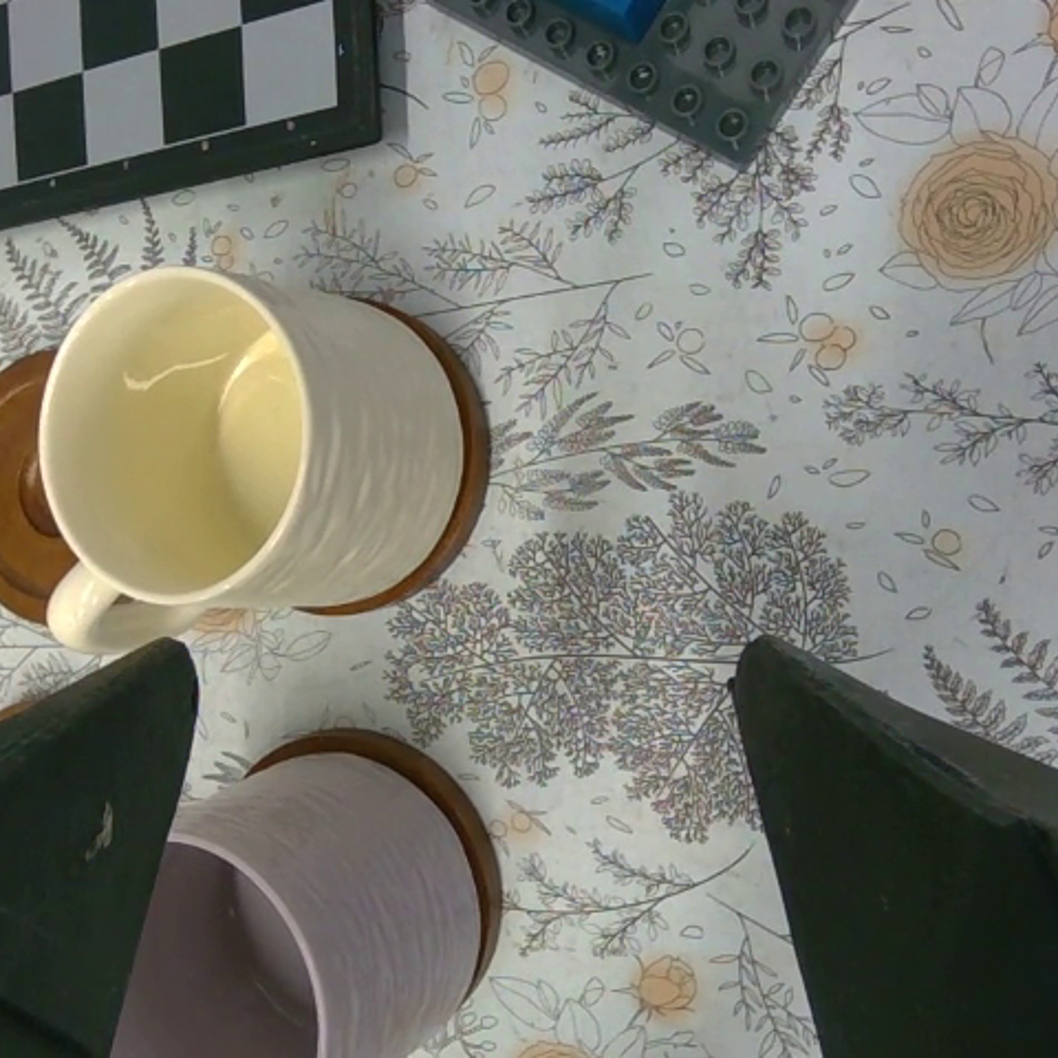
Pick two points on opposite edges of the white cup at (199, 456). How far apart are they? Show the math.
Physical span ≈ 12.1 cm
Edges: (40, 466), (460, 442)
Apparent span = √((460 - 40)² + (466 - 442)²) = 421 px
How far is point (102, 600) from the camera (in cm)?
27.7
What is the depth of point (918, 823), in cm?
8.9
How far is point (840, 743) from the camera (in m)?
0.107
